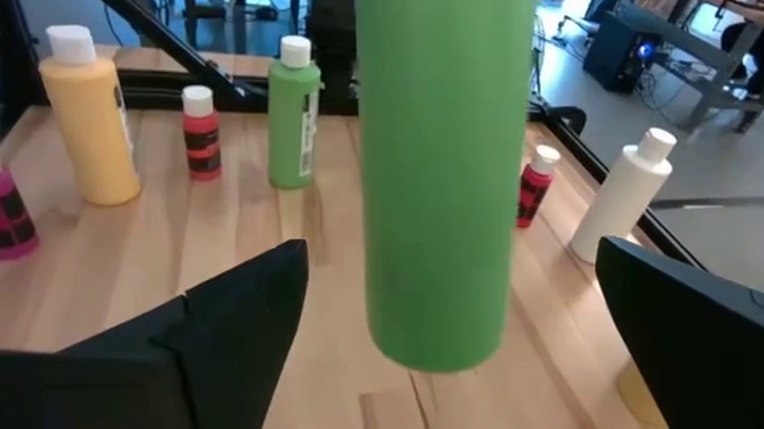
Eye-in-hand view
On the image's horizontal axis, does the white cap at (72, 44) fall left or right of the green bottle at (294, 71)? left
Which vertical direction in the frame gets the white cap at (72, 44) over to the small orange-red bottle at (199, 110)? down
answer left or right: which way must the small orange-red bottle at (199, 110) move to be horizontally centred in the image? right
